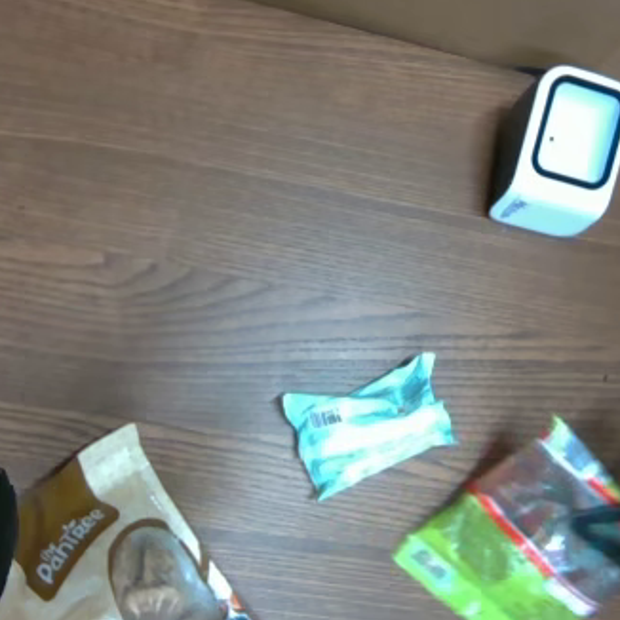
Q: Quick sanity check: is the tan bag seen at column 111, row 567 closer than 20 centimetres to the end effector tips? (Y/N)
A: N
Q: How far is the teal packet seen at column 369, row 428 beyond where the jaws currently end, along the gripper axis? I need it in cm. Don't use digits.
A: Thirty-two centimetres
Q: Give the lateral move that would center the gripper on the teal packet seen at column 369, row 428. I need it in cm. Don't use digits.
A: Right by three centimetres
